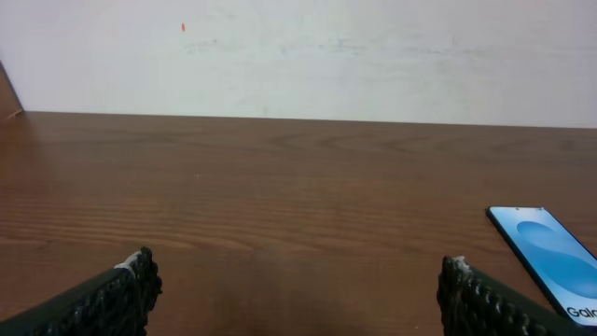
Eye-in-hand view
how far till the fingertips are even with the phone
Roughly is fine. 16 centimeters
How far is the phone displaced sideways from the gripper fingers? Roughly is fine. right: 26 centimeters
